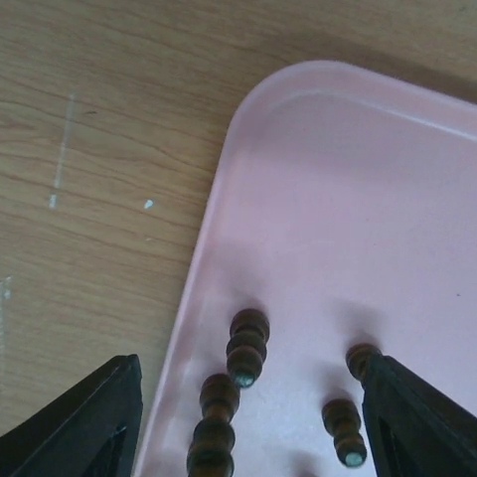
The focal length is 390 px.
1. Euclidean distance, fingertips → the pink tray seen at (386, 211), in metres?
0.091 m
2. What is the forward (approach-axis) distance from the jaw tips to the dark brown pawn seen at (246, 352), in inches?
1.2 in
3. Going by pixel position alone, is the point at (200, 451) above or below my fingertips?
Below
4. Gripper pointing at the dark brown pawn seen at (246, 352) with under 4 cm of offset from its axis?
Yep
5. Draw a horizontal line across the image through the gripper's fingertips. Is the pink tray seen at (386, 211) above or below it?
Above
